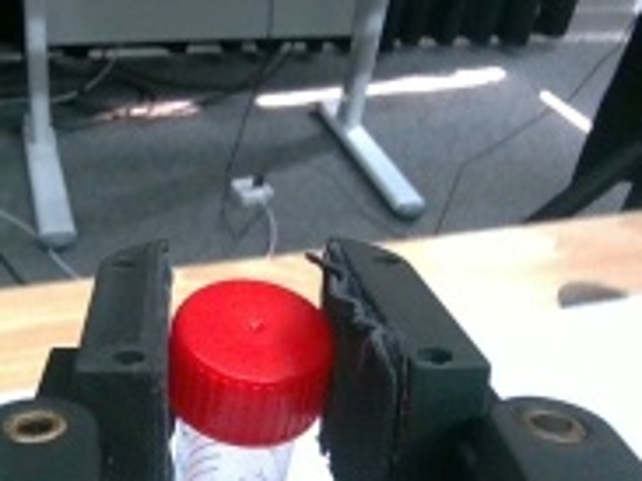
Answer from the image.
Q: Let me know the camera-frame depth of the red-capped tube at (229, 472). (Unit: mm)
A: 88 mm
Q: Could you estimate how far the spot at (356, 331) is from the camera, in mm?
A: 85 mm
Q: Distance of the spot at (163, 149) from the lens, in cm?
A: 173.1 cm
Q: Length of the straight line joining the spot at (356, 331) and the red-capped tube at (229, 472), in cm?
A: 2.3 cm
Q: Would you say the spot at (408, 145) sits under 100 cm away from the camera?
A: no
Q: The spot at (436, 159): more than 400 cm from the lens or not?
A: no
